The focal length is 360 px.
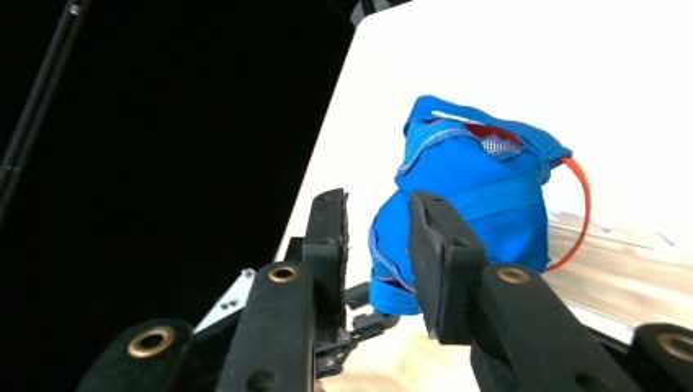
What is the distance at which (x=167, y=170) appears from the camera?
3.490 ft

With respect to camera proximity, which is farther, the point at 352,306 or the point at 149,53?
the point at 149,53

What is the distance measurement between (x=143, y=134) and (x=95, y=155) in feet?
0.428

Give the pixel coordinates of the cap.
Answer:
[474,203]

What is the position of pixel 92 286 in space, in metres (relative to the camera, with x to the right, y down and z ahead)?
(-0.740, 0.266, 1.029)

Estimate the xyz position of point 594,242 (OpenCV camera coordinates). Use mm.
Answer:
(211, 40, 300)

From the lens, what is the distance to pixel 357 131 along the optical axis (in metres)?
0.575

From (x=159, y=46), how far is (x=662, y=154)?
1.098 m

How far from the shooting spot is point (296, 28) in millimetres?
1169

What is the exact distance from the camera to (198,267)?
1192mm

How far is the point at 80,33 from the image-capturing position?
2.875ft

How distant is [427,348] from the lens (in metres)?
0.385

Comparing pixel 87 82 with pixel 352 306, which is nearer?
pixel 352 306

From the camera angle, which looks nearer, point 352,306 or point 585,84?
point 352,306

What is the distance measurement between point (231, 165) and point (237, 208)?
15.1 cm

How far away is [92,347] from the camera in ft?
3.517

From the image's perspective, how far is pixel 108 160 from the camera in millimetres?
973

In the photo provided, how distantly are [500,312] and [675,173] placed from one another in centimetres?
31.6
